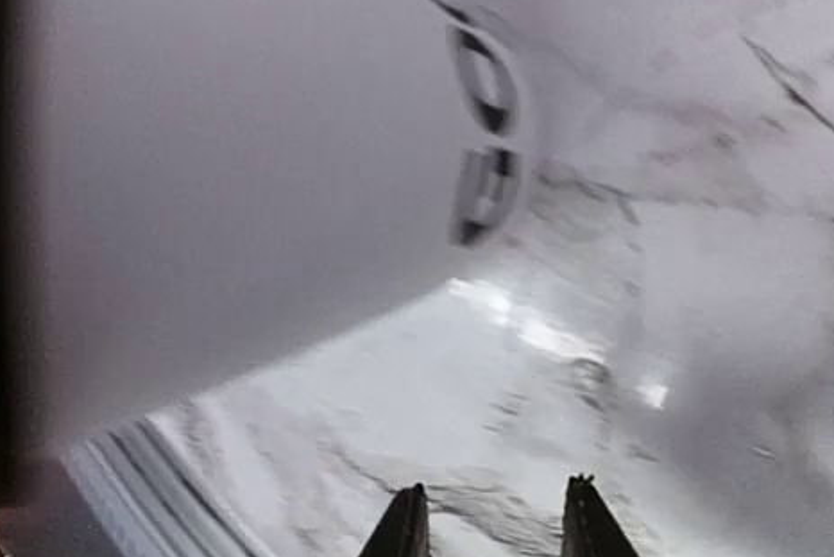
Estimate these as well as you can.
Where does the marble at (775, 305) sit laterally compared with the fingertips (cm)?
right by 5.1 cm

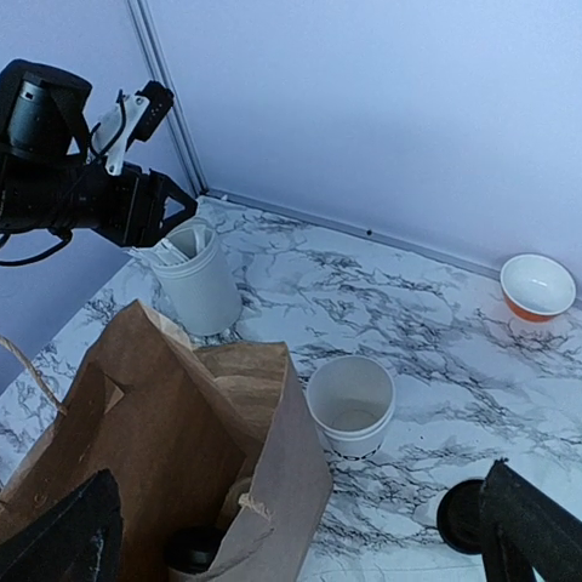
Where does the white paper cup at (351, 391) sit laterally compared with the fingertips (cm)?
right by 5.9 cm

